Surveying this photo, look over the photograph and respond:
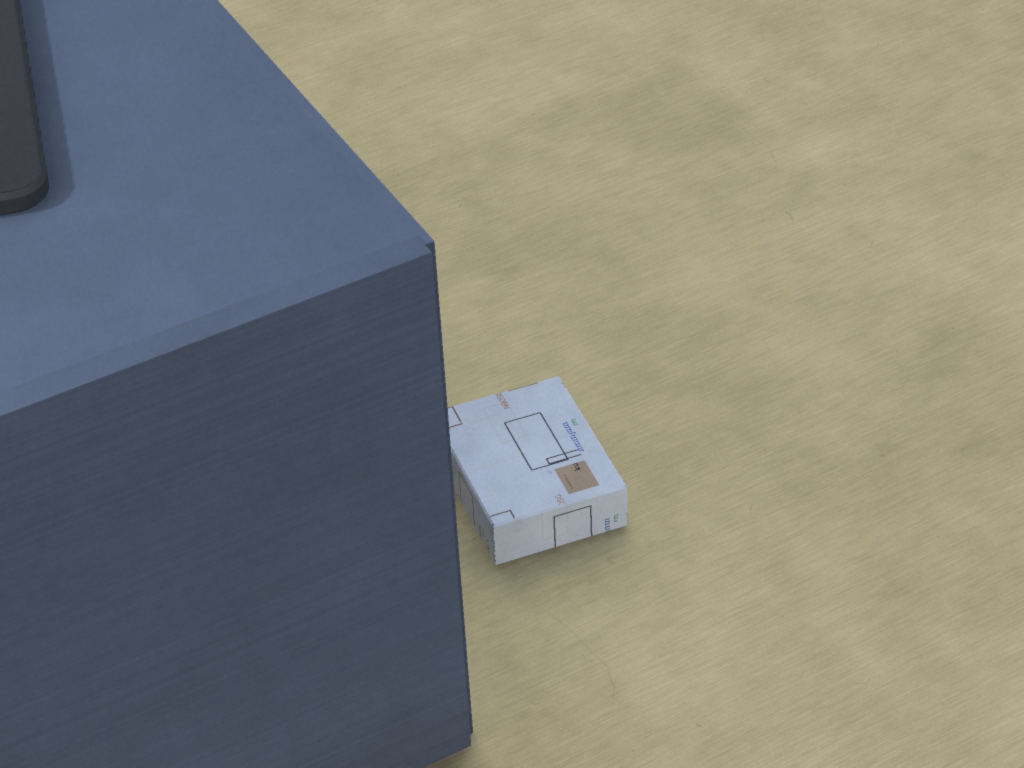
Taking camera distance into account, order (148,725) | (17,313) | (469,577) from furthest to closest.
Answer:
(469,577) > (148,725) > (17,313)

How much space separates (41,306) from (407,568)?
161 mm

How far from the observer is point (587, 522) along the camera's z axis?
99.7cm

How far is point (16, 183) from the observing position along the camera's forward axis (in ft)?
2.618

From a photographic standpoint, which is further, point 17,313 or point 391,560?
point 391,560

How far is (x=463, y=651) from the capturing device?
893 mm

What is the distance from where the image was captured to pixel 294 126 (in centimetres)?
82.9

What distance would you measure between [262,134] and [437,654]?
0.630ft

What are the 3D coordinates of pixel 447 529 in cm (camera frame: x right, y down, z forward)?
(-2.1, 4.8, 85.2)

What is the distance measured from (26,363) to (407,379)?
0.401 ft

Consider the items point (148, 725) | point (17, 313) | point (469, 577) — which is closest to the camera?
point (17, 313)

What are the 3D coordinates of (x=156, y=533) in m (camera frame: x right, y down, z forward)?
(-0.109, 0.046, 0.786)

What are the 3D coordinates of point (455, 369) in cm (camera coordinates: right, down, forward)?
(-2.4, -0.6, 108.2)

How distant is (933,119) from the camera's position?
3.941 feet

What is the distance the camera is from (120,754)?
0.835 meters

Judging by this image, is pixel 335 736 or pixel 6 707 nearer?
pixel 6 707

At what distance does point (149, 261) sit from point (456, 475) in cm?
26.3

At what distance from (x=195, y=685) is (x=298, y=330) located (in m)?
0.138

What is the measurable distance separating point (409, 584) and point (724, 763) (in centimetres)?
14.1

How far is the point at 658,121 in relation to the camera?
1.209 meters

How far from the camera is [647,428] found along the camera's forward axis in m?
1.049

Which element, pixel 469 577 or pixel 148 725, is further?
pixel 469 577

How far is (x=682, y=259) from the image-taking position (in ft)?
3.710
